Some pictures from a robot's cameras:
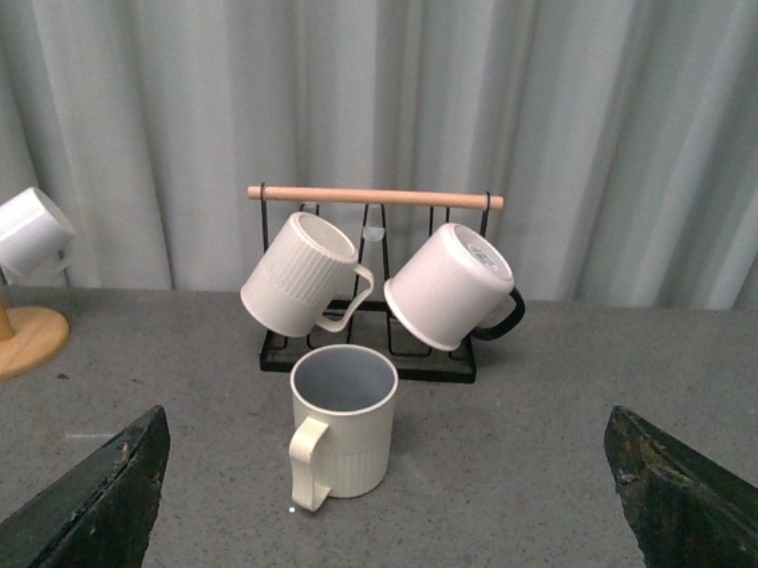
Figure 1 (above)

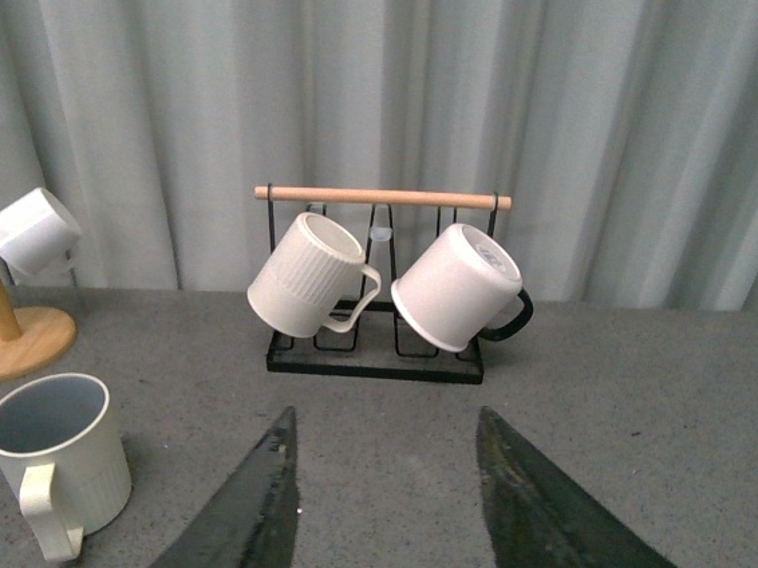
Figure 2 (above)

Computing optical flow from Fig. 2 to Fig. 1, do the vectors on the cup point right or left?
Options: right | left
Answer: right
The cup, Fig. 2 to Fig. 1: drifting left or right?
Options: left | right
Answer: right
